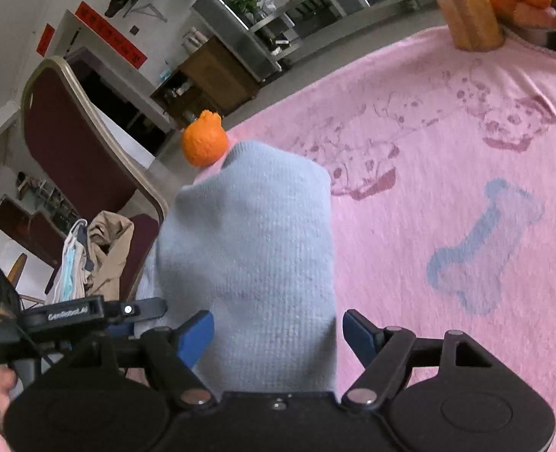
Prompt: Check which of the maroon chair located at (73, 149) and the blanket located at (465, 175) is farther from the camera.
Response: Of the maroon chair located at (73, 149) and the blanket located at (465, 175), the more distant from the viewpoint is the maroon chair.

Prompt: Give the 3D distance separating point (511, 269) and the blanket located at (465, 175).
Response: In the real scene, point (511, 269) and the blanket located at (465, 175) are separated by 3.7 inches, point to point.

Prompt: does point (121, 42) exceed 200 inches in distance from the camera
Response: No

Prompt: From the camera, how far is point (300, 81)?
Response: Point (300, 81) has a depth from the camera of 68.8 inches.

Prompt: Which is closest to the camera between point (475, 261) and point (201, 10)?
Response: Looking at point (475, 261) and point (201, 10), what sits nearer the lens is point (475, 261).

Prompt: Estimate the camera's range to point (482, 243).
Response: Point (482, 243) has a depth from the camera of 6.2 inches.

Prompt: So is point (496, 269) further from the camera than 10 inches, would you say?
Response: No

